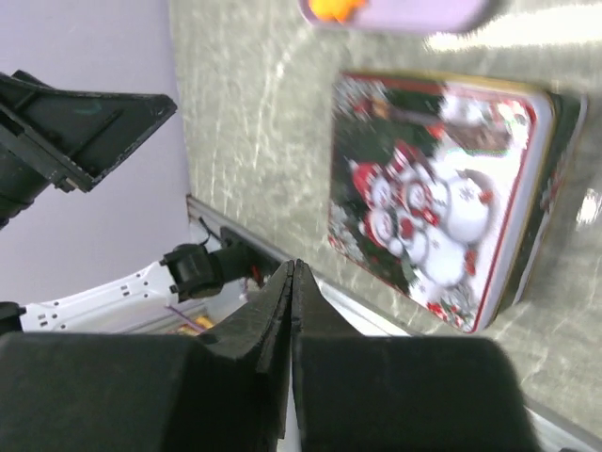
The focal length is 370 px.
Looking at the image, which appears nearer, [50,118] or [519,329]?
[50,118]

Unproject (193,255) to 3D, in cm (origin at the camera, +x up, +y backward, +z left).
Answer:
(-5.1, -59.8, 18.6)

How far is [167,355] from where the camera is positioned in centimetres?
3.2

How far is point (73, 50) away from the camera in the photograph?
66.6cm

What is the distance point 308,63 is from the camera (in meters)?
0.429

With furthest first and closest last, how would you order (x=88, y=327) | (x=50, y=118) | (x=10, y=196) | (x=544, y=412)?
1. (x=88, y=327)
2. (x=544, y=412)
3. (x=10, y=196)
4. (x=50, y=118)

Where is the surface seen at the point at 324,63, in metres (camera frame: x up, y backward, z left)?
(0.178, -0.408, -0.019)

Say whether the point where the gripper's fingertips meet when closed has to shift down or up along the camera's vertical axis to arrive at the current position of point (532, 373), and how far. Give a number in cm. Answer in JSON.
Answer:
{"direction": "down", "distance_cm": 10.4}

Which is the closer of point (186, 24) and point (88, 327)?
point (88, 327)

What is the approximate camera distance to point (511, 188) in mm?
213

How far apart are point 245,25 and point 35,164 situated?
1.243 feet

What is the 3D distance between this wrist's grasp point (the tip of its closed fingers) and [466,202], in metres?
0.142

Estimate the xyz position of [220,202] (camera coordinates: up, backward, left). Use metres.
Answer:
(0.042, -0.734, 0.174)

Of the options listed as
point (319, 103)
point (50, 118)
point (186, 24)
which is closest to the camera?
point (50, 118)

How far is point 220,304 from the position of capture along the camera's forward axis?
863 millimetres

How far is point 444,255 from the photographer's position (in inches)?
10.36

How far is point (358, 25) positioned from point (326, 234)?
0.243 metres

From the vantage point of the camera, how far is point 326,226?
1.565 feet

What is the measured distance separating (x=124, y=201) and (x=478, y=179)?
76.0cm

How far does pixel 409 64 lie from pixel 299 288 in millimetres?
283

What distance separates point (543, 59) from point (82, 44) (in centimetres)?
74.7

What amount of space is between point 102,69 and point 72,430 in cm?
83.0

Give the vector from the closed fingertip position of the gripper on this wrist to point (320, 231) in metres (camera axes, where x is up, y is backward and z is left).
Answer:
(0.009, -0.342, -0.021)

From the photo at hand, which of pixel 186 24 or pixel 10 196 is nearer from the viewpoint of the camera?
pixel 10 196

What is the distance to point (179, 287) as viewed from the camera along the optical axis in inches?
22.27

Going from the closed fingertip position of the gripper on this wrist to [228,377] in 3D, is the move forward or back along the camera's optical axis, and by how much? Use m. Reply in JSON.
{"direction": "back", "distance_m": 0.103}

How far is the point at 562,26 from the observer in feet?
0.758
